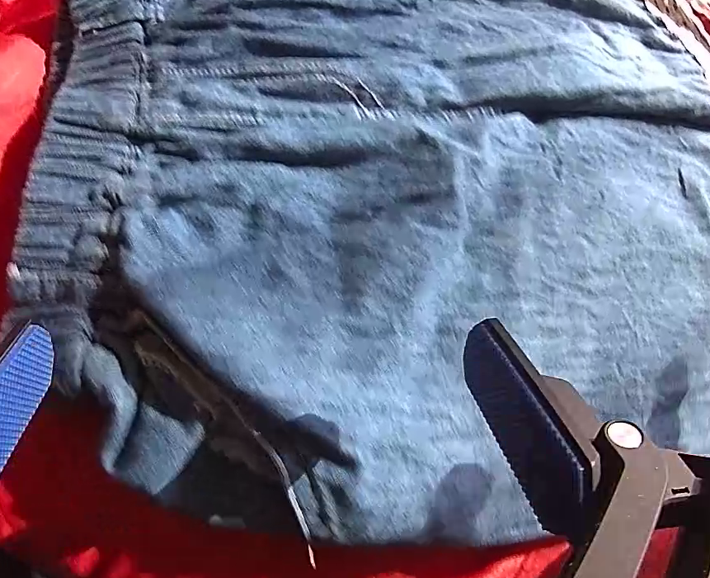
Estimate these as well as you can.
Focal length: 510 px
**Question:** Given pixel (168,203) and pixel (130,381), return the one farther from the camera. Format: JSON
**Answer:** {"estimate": "pixel (168,203)"}

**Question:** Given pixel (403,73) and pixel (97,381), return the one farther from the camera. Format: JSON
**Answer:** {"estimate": "pixel (403,73)"}

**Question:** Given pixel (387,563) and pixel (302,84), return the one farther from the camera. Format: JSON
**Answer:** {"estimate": "pixel (302,84)"}

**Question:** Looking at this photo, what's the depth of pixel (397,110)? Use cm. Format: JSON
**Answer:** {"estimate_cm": 20.6}

